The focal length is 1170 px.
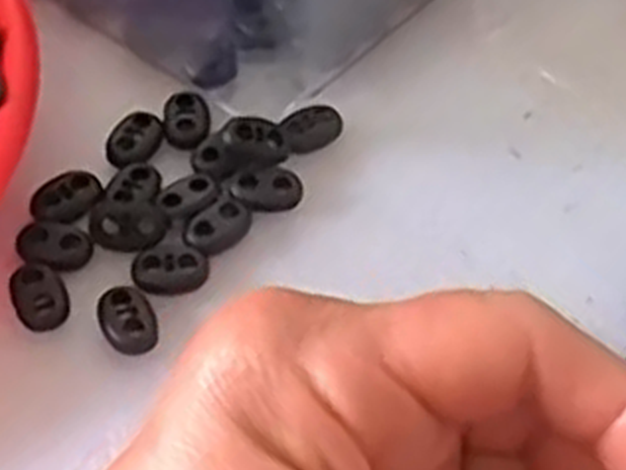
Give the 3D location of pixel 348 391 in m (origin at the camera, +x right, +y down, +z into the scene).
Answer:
(0.006, 0.026, 0.197)

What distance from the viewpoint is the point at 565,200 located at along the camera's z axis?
0.36 m

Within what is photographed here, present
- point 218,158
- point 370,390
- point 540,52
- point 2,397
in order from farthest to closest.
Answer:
point 540,52 → point 218,158 → point 2,397 → point 370,390

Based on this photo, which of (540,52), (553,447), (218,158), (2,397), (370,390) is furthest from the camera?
(540,52)

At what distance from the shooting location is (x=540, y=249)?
13.85 inches

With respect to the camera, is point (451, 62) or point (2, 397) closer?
point (2, 397)

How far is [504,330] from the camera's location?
20.4 centimetres

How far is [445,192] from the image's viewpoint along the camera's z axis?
361mm

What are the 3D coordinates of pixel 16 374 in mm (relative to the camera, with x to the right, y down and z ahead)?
(-81, 38, 318)

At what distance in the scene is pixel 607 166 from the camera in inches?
14.59

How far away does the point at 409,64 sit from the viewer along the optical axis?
0.39m

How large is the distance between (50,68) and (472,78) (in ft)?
0.45

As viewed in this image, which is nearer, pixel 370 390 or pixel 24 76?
pixel 370 390

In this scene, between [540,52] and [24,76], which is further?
[540,52]

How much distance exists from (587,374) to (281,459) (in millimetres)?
56

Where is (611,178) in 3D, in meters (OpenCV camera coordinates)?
(0.093, -0.018, 0.368)

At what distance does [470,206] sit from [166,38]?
115mm

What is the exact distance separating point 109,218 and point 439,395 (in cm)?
16.5

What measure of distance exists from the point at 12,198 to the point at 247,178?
0.07 m

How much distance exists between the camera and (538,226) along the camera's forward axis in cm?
35.7

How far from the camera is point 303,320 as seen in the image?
0.662 ft

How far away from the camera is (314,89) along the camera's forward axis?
37.3cm
